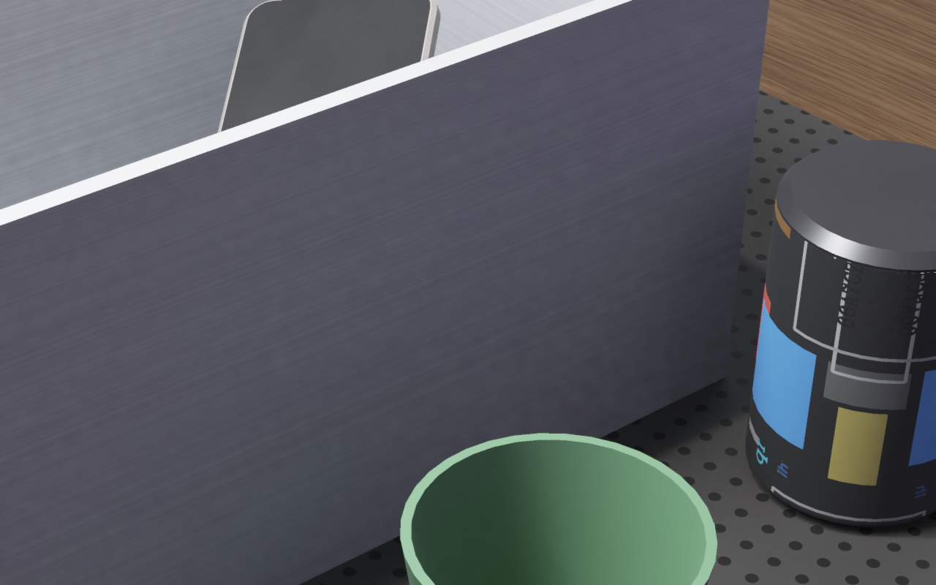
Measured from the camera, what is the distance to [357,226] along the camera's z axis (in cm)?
65.3

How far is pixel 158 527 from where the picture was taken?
0.660 metres

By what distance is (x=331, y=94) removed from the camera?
629mm

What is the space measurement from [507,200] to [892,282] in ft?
0.394

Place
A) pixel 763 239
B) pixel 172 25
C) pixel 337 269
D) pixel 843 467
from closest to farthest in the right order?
pixel 337 269
pixel 843 467
pixel 172 25
pixel 763 239

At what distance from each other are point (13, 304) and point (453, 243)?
15.1 cm

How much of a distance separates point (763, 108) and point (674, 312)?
0.224 m

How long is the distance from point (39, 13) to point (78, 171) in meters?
0.069

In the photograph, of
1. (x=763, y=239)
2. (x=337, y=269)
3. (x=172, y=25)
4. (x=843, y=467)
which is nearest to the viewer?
(x=337, y=269)

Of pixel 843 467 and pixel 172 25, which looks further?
pixel 172 25

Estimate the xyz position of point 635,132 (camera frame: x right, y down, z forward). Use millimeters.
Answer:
(53, -51, 712)

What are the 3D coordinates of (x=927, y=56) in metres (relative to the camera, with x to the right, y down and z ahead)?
(0.466, -0.239, 2.278)

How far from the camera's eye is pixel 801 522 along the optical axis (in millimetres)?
745

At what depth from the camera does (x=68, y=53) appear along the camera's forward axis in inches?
31.56

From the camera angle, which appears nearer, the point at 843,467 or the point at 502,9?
the point at 843,467

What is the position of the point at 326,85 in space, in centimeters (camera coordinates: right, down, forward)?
(-4.9, -7.2, 78.2)

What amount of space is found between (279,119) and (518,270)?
12.1 centimetres

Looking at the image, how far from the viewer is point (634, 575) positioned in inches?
25.88

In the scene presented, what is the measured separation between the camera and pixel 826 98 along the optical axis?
86.69 inches

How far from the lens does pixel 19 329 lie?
0.591 metres

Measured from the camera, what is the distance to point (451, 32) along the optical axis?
0.864m

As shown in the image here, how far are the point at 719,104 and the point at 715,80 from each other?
11 millimetres
